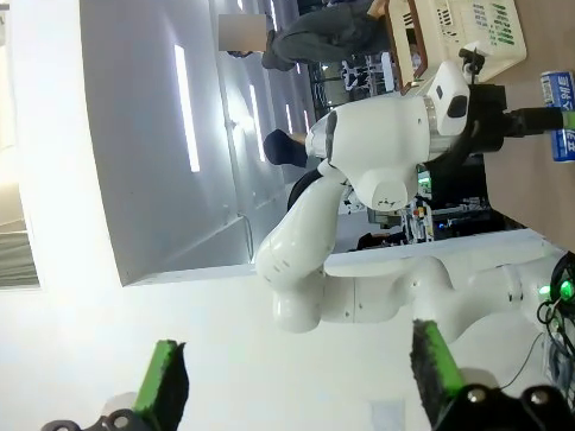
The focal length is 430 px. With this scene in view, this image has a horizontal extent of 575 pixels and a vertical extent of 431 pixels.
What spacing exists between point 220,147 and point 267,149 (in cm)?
178.5

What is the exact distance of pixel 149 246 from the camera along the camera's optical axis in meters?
2.470

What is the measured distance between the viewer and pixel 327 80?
23.002 feet

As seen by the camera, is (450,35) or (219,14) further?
(219,14)

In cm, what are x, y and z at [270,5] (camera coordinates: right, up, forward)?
(-25.6, 292.9, 545.6)

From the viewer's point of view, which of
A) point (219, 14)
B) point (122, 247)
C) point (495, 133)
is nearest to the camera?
point (495, 133)

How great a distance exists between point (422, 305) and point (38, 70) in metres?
2.282

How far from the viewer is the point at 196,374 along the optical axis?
2100mm

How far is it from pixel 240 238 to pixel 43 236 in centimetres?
196.6

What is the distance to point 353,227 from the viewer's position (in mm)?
5397

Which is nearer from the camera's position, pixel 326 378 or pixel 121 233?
pixel 326 378

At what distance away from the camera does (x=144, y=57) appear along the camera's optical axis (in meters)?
2.655

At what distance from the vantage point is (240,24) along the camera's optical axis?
2102 mm

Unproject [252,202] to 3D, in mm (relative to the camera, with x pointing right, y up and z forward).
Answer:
(-361, 134, 4370)

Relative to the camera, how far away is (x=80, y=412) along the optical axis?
2240 millimetres

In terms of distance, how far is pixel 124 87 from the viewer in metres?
2.399

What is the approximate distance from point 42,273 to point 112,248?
52.0 cm

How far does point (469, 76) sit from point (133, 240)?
2.182 metres

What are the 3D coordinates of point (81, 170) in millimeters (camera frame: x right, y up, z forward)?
(-1086, 238, 2063)

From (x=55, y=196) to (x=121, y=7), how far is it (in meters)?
1.286

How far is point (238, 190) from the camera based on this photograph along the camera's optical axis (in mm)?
4048

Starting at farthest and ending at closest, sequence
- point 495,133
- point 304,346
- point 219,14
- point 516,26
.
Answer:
point 219,14 > point 304,346 > point 516,26 > point 495,133

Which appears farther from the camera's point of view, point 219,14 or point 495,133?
point 219,14
